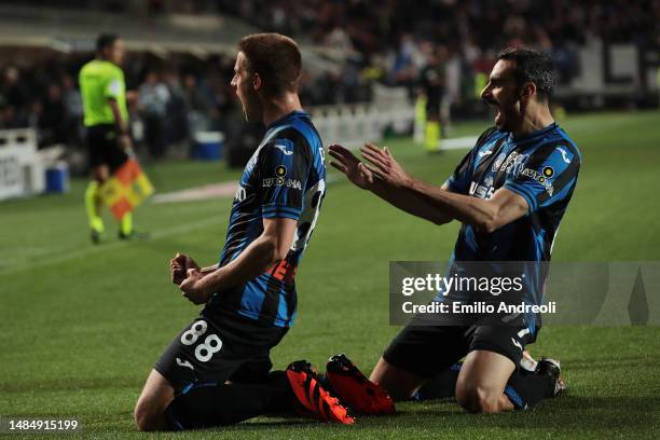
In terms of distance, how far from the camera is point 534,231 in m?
5.95

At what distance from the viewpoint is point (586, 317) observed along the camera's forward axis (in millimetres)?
8312

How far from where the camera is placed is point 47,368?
299 inches

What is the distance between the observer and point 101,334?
8.66m

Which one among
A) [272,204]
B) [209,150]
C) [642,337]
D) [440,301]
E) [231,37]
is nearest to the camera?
[272,204]

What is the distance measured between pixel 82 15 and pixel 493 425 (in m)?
30.5

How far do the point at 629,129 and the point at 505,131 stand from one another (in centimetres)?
2434

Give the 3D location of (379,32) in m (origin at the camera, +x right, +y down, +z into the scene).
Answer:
(1.87, -7.12, 45.19)

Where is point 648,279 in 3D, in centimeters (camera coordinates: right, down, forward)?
(206, 39, 769)

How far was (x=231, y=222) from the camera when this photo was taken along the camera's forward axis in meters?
5.59

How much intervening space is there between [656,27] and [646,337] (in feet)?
120

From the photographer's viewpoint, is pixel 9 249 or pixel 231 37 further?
pixel 231 37

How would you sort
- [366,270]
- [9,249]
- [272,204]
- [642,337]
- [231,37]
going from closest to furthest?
[272,204] < [642,337] < [366,270] < [9,249] < [231,37]

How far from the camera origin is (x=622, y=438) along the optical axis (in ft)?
16.8

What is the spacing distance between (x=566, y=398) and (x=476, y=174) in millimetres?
1244

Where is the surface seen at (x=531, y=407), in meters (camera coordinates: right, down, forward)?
(0.99, 0.92, 5.83)

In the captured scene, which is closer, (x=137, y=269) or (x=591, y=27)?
(x=137, y=269)

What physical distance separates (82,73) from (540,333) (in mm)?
7988

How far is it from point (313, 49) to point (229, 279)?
123 feet

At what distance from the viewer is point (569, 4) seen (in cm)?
4600

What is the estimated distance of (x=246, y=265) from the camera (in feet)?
17.2

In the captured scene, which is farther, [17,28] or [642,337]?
[17,28]

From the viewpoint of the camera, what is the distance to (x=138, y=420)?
5500 millimetres
